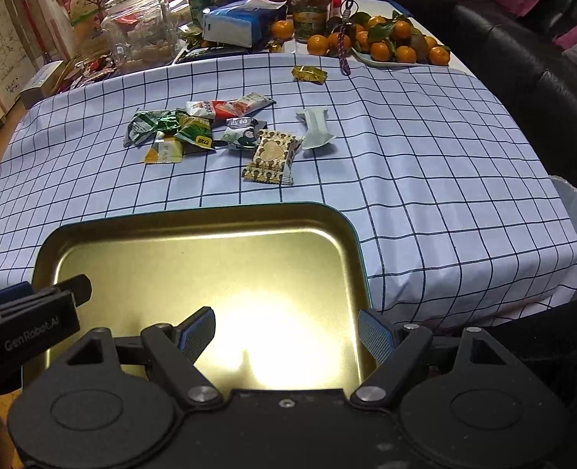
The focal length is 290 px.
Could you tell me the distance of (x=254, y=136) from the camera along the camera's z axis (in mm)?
297

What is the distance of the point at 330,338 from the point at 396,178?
7.09 inches

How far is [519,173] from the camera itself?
0.291 metres

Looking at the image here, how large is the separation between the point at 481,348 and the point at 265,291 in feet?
0.569

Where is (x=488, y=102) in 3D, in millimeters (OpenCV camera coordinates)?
(347, -232, 370)

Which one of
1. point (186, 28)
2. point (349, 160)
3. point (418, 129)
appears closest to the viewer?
point (349, 160)

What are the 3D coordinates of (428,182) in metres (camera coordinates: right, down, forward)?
(0.152, -0.058, 0.283)

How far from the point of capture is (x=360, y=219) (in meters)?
0.260

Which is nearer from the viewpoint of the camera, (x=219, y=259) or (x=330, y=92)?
(x=219, y=259)

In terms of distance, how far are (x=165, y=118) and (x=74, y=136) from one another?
22.4 centimetres

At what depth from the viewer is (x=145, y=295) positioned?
221 millimetres

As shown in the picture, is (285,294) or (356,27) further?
(356,27)

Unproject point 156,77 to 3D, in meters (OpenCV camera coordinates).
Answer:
(-0.210, -0.253, 0.373)

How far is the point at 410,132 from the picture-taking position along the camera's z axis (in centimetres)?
32.4

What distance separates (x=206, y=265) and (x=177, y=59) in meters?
0.428

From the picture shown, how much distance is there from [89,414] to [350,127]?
353 millimetres

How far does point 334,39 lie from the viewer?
40.9 centimetres

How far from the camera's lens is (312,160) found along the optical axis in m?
0.303

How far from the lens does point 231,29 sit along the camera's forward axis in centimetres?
39.2

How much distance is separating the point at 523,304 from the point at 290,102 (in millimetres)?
414

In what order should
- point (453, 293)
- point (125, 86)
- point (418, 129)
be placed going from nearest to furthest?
point (453, 293), point (418, 129), point (125, 86)

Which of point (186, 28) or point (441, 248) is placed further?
point (186, 28)

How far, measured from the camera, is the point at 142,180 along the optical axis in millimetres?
304
